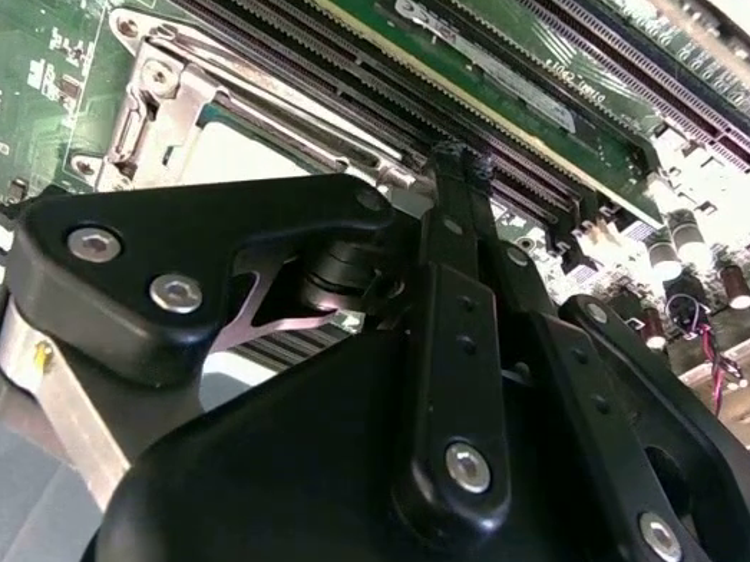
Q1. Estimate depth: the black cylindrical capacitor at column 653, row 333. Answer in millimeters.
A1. About 179 millimetres.

